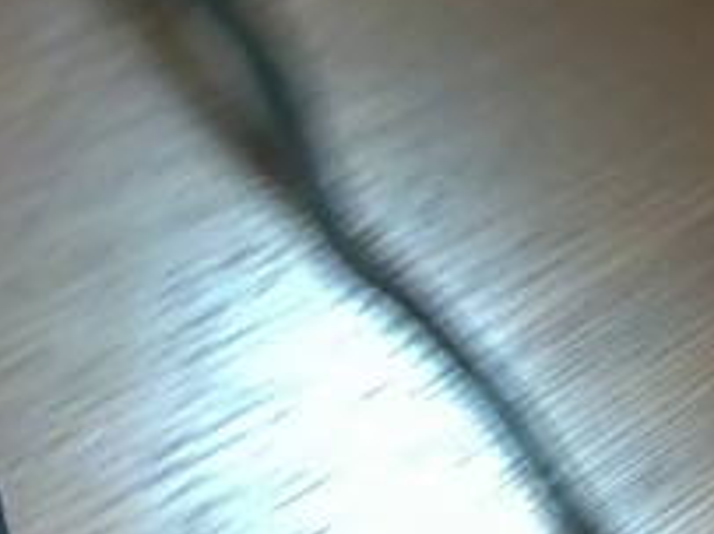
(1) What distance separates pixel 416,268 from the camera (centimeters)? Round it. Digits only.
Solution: 17
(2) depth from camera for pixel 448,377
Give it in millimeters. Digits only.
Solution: 183
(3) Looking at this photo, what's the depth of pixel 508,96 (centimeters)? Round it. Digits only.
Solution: 17
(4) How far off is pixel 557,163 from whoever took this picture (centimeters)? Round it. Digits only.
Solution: 18
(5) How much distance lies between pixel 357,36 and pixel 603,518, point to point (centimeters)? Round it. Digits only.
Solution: 10
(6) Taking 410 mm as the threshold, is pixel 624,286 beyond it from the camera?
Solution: No
